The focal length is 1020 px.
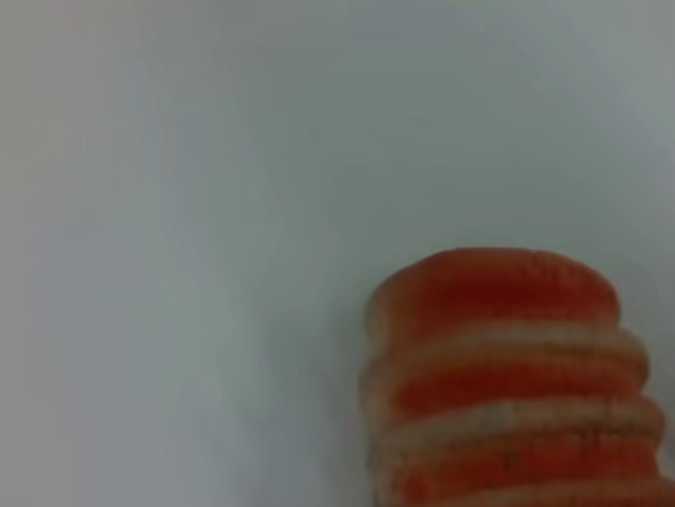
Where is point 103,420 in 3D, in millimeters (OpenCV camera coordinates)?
(-46, 33, 200)

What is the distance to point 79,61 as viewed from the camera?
235 mm

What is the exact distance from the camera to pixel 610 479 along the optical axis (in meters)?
0.180

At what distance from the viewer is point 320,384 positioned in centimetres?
21.5

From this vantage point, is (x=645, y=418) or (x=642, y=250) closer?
(x=645, y=418)

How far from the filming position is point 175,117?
0.772 feet

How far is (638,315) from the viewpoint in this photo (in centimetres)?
24.4

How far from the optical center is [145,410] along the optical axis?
0.203 metres

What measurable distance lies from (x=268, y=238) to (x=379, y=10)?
0.242ft

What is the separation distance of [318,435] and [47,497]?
54 mm

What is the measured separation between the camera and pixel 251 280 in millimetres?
222

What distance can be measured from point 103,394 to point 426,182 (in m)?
0.092

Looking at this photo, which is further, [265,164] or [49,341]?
[265,164]

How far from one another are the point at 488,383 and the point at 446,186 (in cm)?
7.3

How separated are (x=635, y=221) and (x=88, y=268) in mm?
133

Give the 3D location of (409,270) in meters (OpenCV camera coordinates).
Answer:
(0.014, 0.003, 0.200)

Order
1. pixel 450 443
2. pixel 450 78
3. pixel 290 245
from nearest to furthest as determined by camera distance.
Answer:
pixel 450 443, pixel 290 245, pixel 450 78

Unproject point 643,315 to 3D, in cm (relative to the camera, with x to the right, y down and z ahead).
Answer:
(7.3, 1.5, 24.4)

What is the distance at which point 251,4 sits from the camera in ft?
0.838

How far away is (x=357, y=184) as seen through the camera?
9.45 inches

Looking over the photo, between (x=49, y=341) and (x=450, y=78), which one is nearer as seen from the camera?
(x=49, y=341)

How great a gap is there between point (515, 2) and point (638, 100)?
1.64 inches

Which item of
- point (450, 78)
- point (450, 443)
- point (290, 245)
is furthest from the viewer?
point (450, 78)
